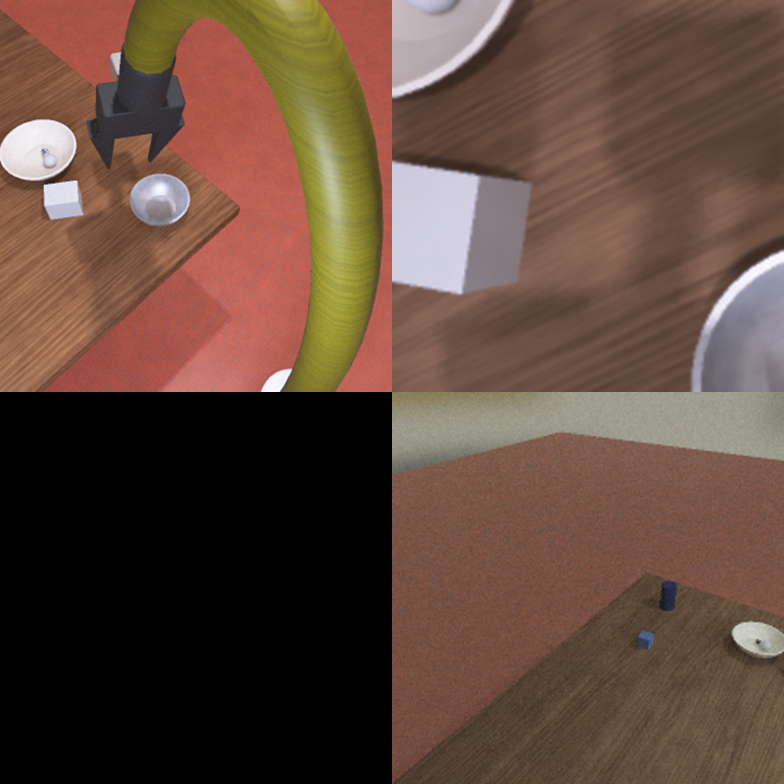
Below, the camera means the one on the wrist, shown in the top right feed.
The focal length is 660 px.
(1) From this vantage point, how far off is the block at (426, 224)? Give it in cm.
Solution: 23.3 cm
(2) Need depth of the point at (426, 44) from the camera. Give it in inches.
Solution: 11.0 in
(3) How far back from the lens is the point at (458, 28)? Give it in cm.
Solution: 27.4 cm
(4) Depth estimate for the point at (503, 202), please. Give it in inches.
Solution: 9.8 in
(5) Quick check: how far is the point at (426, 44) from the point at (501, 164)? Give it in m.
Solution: 0.056 m
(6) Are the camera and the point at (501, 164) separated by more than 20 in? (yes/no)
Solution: No
